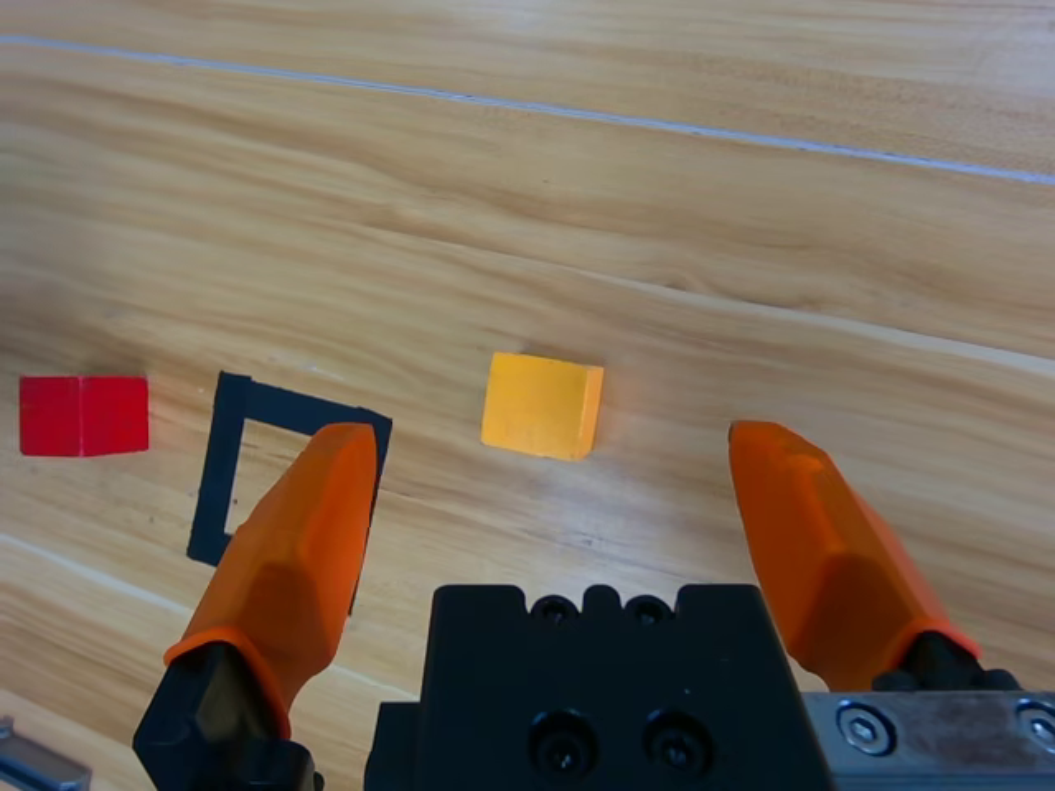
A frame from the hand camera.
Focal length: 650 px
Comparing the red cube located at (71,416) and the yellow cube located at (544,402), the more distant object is the red cube.
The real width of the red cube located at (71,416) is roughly 3.9 cm.
